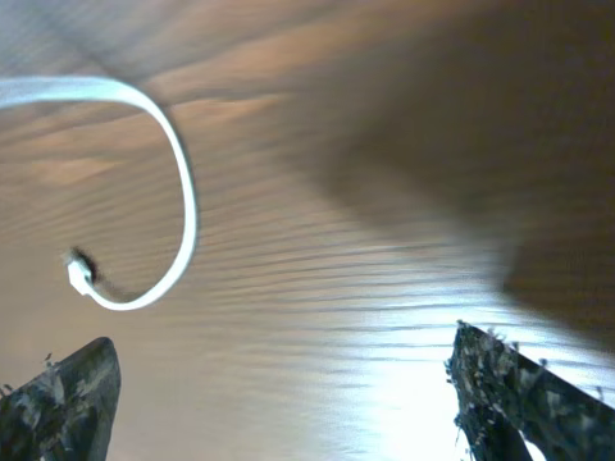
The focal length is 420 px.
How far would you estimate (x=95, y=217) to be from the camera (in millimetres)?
210

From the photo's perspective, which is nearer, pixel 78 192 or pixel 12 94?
pixel 78 192

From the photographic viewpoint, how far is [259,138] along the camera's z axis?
0.151 metres

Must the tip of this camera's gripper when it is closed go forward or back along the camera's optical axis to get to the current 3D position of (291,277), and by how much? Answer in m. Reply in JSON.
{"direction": "forward", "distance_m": 0.056}

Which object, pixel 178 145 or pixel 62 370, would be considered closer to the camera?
pixel 62 370

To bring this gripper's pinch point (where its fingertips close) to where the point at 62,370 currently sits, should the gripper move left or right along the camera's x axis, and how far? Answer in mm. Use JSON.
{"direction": "left", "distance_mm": 39}

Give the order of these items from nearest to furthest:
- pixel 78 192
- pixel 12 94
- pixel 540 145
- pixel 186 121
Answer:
pixel 540 145 < pixel 186 121 < pixel 78 192 < pixel 12 94

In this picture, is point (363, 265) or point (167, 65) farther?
point (167, 65)

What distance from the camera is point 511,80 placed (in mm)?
109

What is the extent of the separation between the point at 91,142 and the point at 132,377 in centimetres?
12.3

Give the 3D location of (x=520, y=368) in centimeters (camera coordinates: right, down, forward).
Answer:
(3.9, 2.5, 7.9)

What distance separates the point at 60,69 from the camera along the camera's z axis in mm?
212

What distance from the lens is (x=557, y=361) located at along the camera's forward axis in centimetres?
11.1

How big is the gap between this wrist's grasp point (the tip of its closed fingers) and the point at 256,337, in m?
0.069

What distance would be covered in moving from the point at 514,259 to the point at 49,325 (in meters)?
0.263

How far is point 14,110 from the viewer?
0.797 ft

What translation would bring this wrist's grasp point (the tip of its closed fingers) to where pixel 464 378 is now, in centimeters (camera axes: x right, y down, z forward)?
(4.5, 0.1, 0.7)

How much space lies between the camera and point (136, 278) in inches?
7.78

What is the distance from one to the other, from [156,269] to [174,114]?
7.1 cm

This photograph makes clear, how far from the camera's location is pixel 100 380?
3.57 inches

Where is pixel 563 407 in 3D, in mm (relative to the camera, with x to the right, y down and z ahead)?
(40, 28, 68)

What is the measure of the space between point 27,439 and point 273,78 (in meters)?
0.124

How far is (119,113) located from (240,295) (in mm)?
106

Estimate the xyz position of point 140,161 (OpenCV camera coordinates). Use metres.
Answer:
(-0.078, -0.032, 0.187)

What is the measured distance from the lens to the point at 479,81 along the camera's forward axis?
0.113m

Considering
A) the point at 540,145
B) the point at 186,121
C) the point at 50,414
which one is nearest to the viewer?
the point at 50,414

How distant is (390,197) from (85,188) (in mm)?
167
